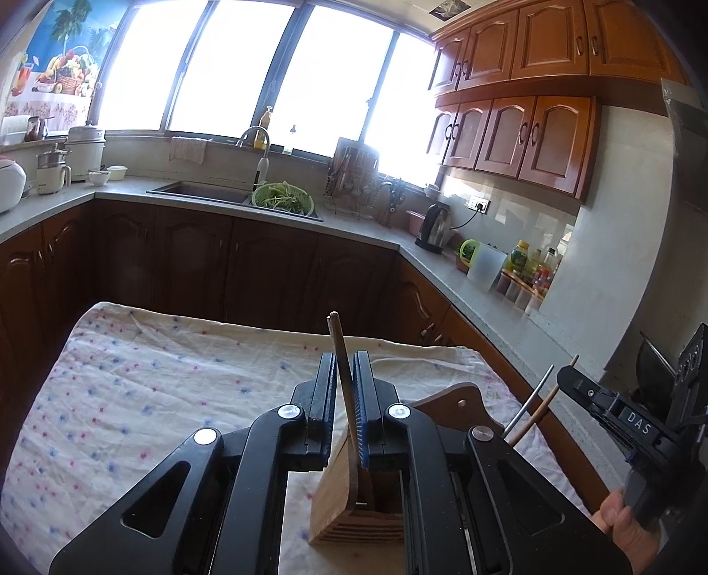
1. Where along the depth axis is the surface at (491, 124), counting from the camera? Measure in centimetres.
97.6 cm
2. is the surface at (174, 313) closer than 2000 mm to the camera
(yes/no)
yes
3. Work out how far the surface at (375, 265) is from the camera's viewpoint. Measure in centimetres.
120.6 cm
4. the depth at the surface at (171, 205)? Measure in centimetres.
90.1 cm
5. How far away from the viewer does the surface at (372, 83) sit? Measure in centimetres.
144.1 cm
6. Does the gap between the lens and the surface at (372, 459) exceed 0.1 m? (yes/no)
no
